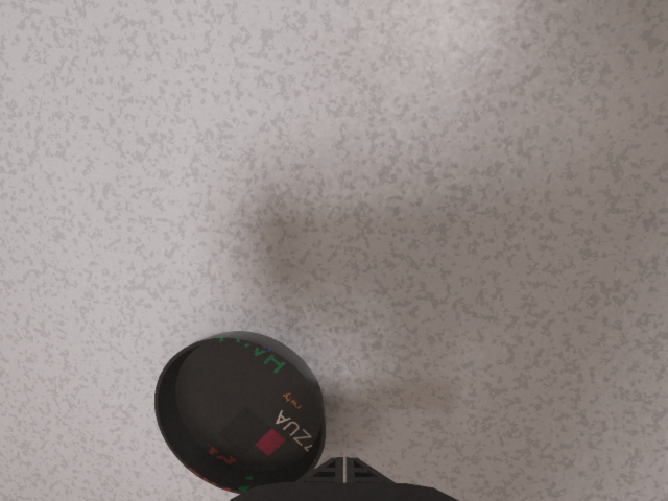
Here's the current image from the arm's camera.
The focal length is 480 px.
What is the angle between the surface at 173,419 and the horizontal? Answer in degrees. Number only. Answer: 75
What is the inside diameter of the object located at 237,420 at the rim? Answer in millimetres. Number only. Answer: 64
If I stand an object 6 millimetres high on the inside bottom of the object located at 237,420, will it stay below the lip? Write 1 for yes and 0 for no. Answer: 1
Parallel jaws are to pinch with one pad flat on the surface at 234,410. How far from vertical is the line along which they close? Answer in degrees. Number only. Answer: 0
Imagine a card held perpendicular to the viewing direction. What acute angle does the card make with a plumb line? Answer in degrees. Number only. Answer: 71
